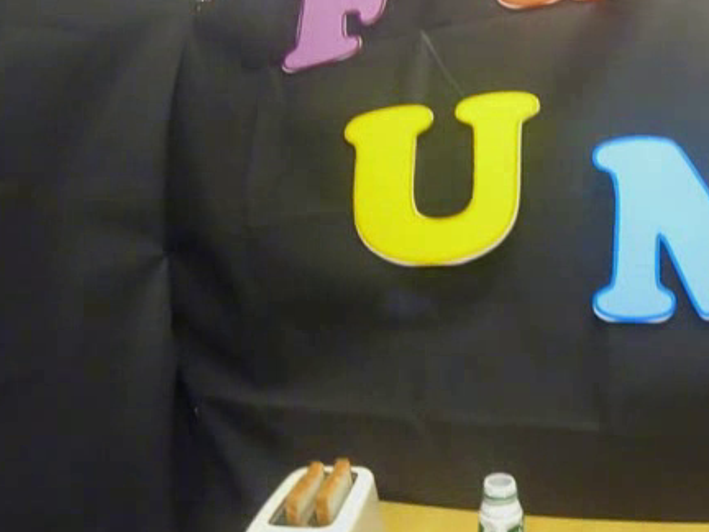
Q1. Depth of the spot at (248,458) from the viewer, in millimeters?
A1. 924

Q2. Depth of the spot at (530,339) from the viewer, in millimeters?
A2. 681

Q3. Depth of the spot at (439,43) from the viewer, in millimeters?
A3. 744

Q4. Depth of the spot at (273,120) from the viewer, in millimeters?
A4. 879

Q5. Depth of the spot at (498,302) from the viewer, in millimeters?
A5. 703

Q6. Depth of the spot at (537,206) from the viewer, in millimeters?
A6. 675

